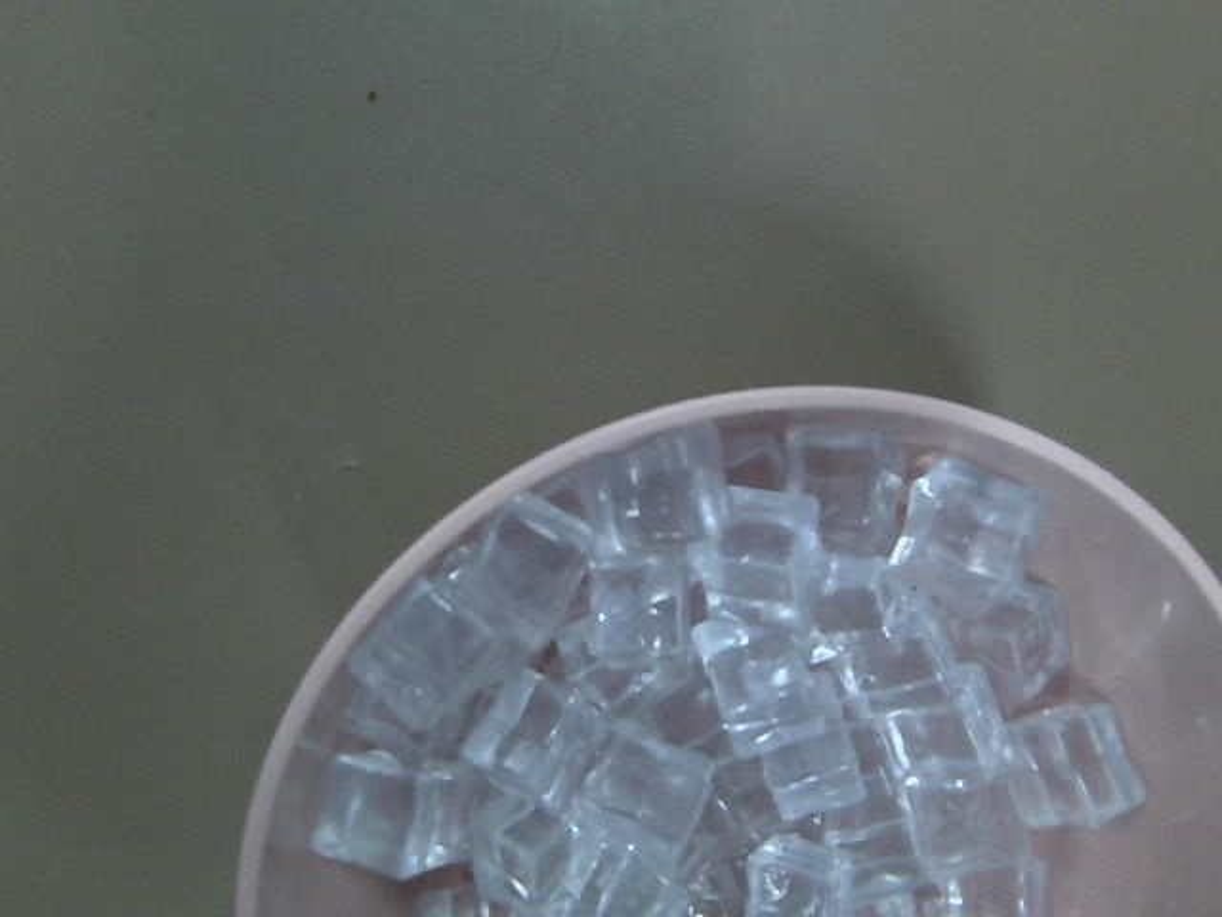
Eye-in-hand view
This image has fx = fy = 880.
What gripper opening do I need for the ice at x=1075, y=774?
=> About 2.5cm, judging by the image.
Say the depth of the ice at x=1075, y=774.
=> It's about 19.8cm away.
